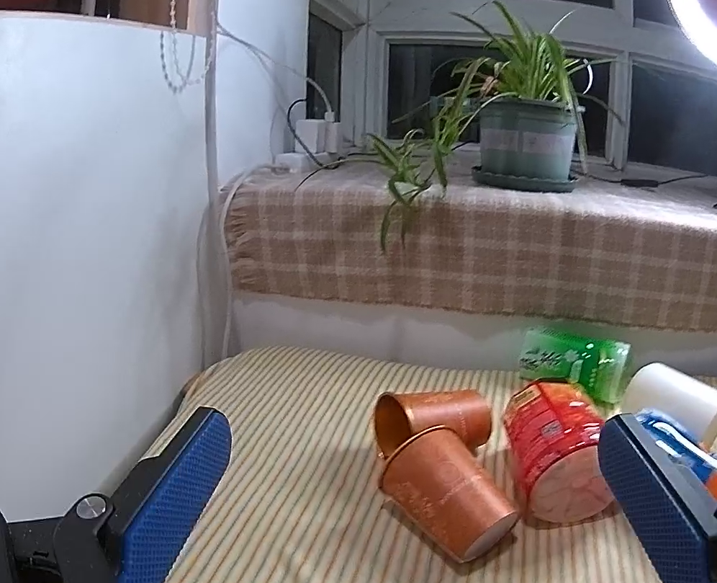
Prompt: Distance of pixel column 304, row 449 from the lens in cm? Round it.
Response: Around 38 cm

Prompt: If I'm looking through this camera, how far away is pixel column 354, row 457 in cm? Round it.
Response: Around 37 cm

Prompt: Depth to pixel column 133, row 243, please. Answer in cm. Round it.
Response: Around 41 cm

